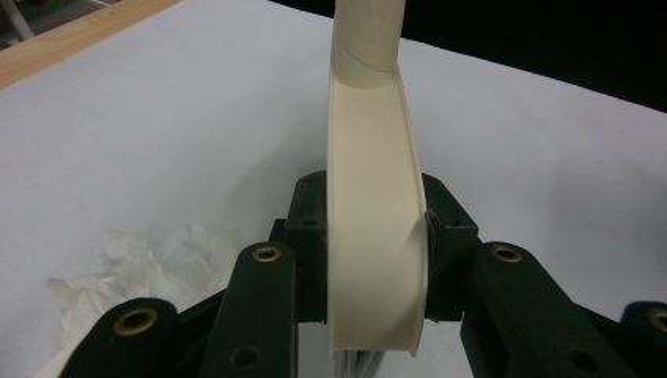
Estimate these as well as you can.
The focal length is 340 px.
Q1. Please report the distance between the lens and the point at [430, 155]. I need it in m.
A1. 0.250 m

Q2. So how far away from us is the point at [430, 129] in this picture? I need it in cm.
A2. 26.9 cm

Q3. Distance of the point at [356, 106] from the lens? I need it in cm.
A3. 11.2 cm

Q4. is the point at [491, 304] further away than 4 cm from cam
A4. Yes

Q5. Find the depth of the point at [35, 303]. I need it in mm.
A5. 164 mm

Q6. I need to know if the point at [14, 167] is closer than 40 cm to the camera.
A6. Yes

